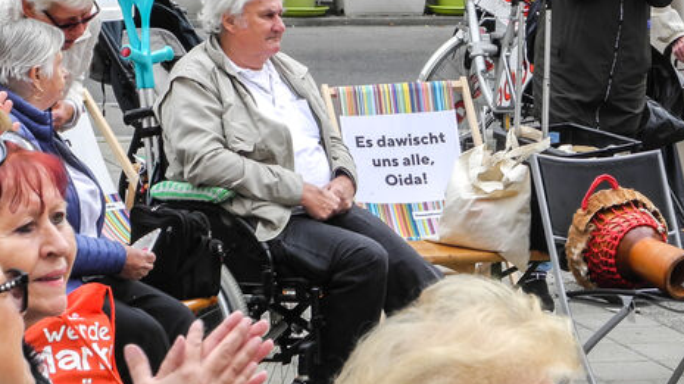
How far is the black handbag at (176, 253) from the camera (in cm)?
873.3
